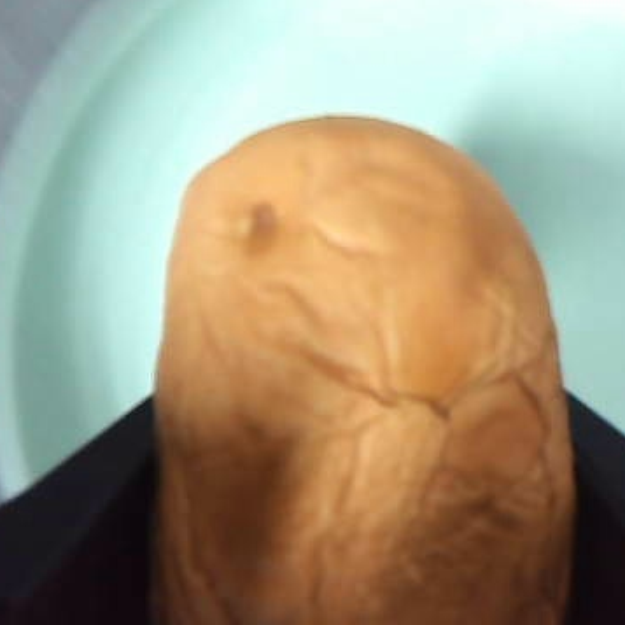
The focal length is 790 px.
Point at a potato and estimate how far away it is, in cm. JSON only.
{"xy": [363, 405], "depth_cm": 7.6}
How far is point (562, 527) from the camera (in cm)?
8.3
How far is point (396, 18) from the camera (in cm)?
18.6
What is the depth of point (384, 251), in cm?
8.1
